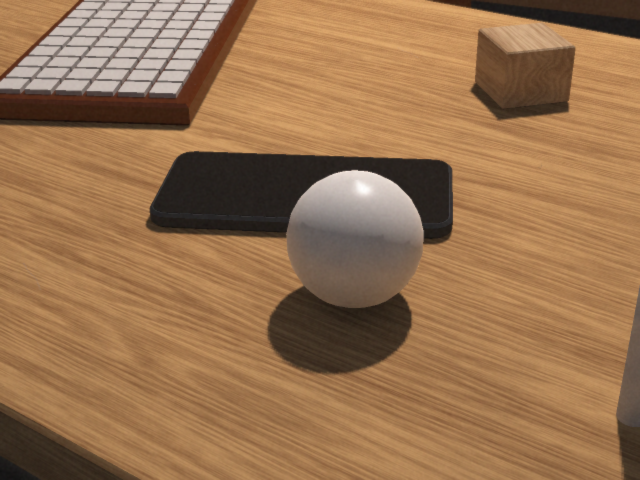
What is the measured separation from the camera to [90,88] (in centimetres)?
57.9

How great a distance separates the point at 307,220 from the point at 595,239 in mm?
152

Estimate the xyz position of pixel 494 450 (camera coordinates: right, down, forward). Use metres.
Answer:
(0.060, 0.073, 0.336)

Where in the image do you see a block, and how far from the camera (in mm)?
[524,65], 573 mm

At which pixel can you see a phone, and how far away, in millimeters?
[279, 185], 488 millimeters

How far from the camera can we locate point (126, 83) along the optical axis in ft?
1.919

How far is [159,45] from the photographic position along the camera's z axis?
0.641 metres

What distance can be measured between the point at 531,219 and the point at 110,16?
368 millimetres

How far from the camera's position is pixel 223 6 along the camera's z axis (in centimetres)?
71.0

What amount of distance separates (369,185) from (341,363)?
0.232ft

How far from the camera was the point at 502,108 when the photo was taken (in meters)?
0.584

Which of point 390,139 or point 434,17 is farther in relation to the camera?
point 434,17

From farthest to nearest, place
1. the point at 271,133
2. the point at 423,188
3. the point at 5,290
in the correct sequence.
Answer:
the point at 271,133 > the point at 423,188 > the point at 5,290

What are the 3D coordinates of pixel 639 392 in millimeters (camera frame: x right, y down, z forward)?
(111, 53, 337)

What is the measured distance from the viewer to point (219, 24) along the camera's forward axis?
68.5 cm

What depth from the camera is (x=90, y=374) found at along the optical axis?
1.231 feet

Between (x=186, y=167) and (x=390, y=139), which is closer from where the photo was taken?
(x=186, y=167)

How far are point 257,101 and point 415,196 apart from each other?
165 mm

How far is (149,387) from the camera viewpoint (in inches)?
14.48
